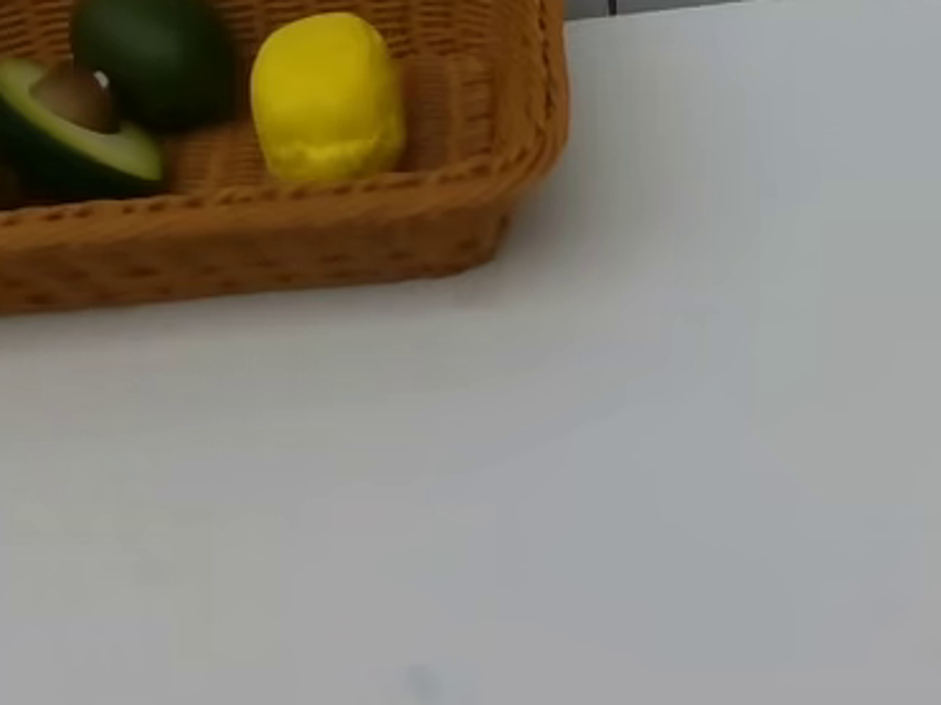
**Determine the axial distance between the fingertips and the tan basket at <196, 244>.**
~395 millimeters.

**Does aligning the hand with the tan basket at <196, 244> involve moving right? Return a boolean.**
False

